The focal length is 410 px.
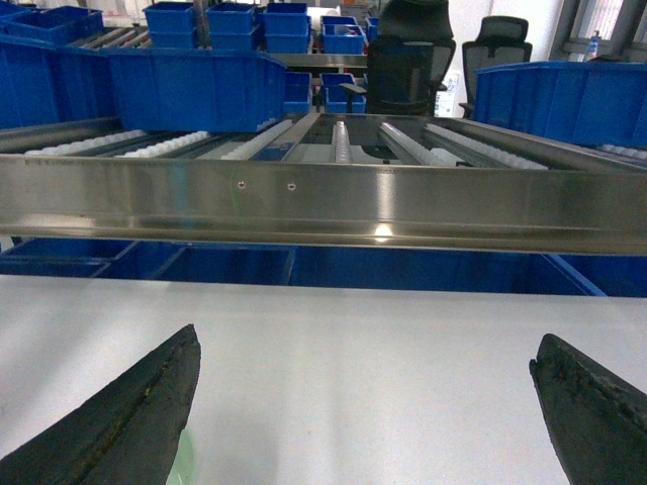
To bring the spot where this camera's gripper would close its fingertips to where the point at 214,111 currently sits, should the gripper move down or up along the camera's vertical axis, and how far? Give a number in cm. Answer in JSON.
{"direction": "up", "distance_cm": 34.6}

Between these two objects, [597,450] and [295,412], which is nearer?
[597,450]

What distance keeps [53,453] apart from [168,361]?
0.081 ft

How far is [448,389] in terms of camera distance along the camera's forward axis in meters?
0.411

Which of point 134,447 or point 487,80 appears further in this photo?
point 487,80

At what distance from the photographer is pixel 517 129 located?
1014 mm

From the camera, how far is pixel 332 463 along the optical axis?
338 mm

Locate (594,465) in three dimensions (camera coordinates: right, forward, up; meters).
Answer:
(0.052, 0.080, -0.042)

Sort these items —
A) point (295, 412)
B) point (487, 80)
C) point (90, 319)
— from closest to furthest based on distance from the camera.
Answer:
point (295, 412) < point (90, 319) < point (487, 80)

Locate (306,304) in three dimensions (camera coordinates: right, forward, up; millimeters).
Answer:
(-30, 521, -67)

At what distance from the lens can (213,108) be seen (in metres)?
0.922

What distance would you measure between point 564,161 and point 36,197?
26.18 inches

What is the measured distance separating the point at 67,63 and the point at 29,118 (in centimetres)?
17.1

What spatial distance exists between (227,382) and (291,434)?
0.297 ft

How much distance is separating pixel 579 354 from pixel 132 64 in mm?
1017

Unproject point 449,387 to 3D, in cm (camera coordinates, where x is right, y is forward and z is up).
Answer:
(12.1, 41.2, -13.8)

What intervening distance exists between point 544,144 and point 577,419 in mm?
784

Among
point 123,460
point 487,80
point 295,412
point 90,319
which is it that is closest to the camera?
point 123,460

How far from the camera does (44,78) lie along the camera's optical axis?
32.08 inches

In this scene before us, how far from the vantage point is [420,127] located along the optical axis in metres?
1.327

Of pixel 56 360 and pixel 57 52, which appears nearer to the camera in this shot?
pixel 56 360

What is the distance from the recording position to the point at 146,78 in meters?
0.889

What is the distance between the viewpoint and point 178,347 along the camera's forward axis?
8.8 cm

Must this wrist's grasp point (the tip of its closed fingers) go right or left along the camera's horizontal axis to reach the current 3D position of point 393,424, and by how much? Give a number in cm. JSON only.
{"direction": "right", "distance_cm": 5.0}

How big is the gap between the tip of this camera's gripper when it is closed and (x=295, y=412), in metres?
0.310

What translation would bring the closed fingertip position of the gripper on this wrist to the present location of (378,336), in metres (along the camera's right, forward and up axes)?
(0.048, 0.373, -0.076)

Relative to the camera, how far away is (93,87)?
3.089ft
